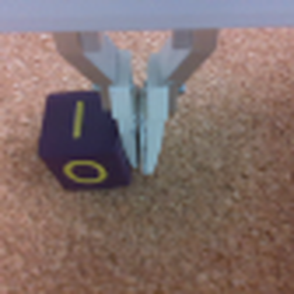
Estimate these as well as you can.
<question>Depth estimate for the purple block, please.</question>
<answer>15 cm</answer>
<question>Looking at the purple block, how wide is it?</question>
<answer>3 cm</answer>
